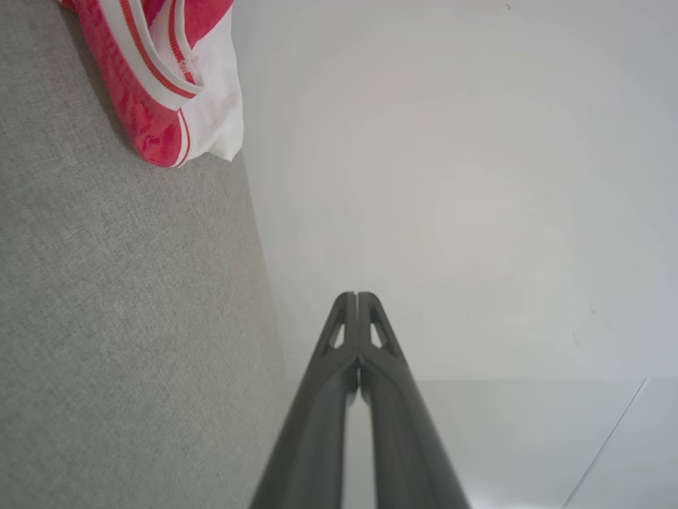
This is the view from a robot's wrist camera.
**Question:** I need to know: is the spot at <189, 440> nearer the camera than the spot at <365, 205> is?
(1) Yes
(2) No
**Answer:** 1

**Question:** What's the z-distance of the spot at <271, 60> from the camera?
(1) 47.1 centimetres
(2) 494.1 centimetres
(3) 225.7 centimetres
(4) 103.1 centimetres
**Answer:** 1

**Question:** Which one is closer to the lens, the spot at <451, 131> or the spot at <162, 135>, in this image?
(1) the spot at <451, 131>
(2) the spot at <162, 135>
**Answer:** 2

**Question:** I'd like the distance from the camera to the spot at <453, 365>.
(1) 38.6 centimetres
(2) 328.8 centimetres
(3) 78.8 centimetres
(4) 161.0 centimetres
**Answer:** 3

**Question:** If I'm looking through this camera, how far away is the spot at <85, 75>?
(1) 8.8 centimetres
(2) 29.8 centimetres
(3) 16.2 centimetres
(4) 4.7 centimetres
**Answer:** 3

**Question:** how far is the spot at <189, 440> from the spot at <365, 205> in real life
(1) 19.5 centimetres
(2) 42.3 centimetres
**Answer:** 2

